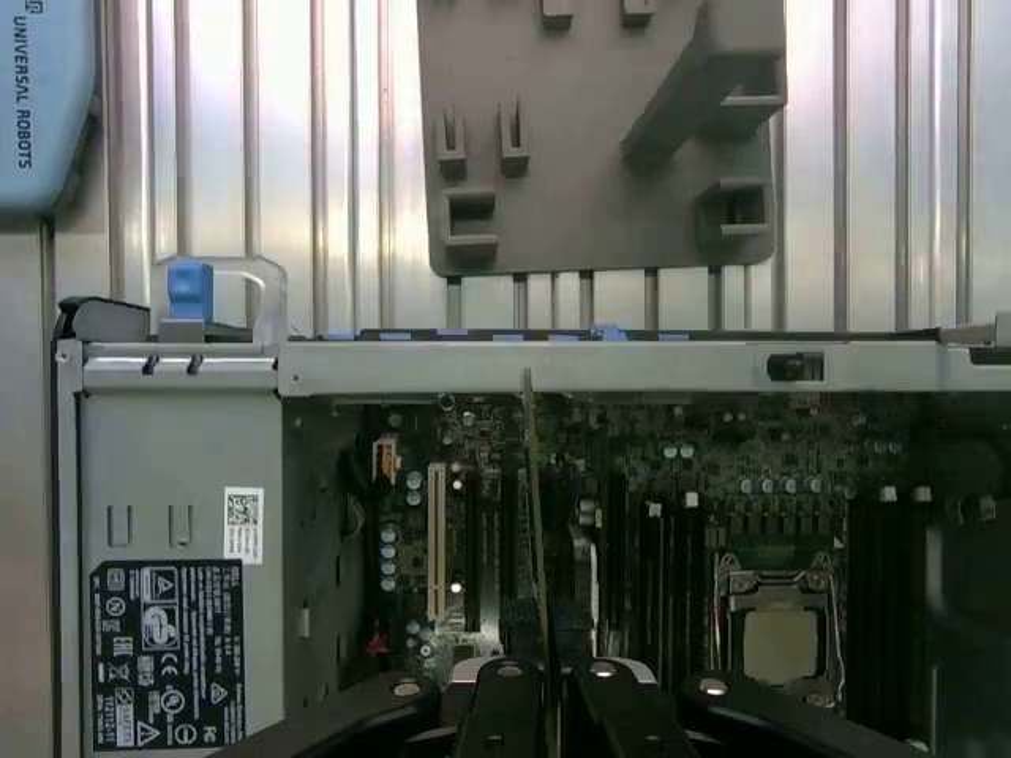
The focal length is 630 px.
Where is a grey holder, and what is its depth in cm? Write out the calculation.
Pixel: (597, 133)
Opposite edges: (425, 138), (766, 131)
Size in pixels = sqrt((766 - 425)**2 + (138 - 131)**2) = 341 px
True size ~ 20.3 cm
Distance = focal length * true size / size in pixels = 630 * 20.3 / 341 = 37.5 cm
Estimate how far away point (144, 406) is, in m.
0.203
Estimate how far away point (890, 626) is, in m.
0.367
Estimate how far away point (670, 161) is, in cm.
37.0
